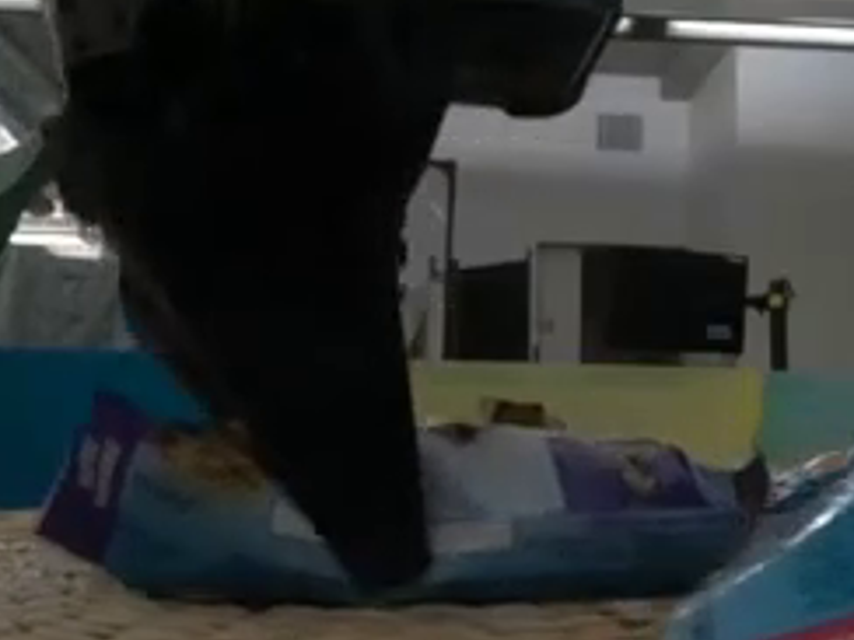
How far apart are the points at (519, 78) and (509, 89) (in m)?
0.005
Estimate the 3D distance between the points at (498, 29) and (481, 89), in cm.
2.3
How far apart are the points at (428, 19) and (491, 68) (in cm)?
2.3
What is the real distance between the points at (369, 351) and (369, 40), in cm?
5.0
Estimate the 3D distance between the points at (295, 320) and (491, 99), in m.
0.091
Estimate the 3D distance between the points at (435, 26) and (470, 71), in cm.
1.9
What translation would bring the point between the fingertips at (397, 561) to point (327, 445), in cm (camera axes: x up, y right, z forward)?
2.1, -1.1, -1.2
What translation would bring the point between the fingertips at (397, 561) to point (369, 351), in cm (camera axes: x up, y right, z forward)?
3.7, -0.4, -1.0
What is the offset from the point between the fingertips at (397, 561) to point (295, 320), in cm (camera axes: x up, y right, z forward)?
4.2, -1.6, -1.0
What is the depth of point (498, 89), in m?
0.251
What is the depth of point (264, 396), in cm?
18.4
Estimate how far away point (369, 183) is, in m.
0.189
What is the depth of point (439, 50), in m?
0.236
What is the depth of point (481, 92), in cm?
25.2
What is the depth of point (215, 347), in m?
0.182
